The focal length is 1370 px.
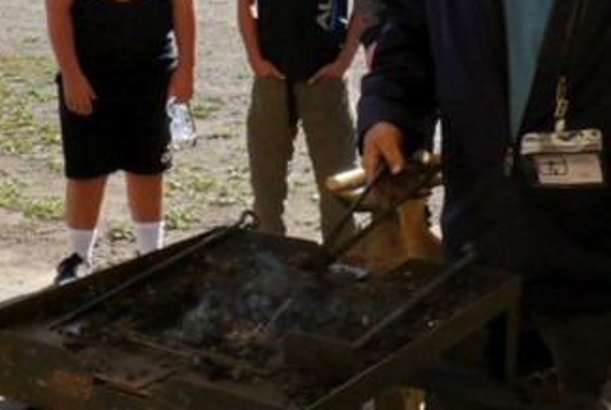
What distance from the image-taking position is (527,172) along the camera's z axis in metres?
2.35

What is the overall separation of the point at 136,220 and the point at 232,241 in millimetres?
2915

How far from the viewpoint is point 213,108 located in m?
9.29

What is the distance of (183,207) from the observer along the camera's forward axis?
671 cm

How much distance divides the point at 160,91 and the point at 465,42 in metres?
2.66

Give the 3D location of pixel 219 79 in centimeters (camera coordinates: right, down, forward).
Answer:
(-65, -94, 1035)

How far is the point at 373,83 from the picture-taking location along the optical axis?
2570mm

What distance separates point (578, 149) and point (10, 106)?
293 inches

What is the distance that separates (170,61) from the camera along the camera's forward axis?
4968 mm

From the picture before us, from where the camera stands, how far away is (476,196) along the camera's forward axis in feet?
8.04

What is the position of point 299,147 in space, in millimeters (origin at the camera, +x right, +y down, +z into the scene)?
(-36, -344, 8282)

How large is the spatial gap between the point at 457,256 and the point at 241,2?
9.38ft

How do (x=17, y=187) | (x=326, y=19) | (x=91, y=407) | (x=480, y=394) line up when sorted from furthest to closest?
(x=17, y=187)
(x=326, y=19)
(x=480, y=394)
(x=91, y=407)

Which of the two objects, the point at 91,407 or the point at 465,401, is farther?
the point at 465,401

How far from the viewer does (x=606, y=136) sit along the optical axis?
7.56 feet

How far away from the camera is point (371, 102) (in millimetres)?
2542

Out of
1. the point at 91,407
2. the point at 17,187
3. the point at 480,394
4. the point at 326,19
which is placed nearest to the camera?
the point at 91,407

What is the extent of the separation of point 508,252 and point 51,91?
7873 millimetres

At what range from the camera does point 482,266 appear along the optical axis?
92.9 inches

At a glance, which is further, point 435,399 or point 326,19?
point 326,19

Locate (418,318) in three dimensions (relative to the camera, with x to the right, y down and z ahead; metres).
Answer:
(0.15, 0.16, 1.91)

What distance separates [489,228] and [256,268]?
0.51 meters

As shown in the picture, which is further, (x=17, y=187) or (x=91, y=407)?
(x=17, y=187)
